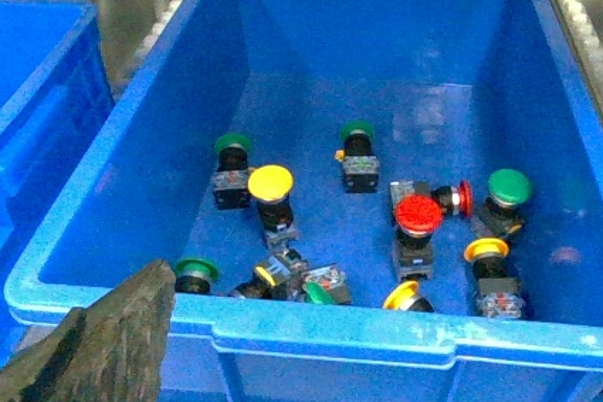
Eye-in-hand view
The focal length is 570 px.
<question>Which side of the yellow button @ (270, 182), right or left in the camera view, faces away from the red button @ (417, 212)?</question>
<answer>Left</answer>
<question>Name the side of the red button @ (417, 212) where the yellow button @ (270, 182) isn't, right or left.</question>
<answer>Right</answer>
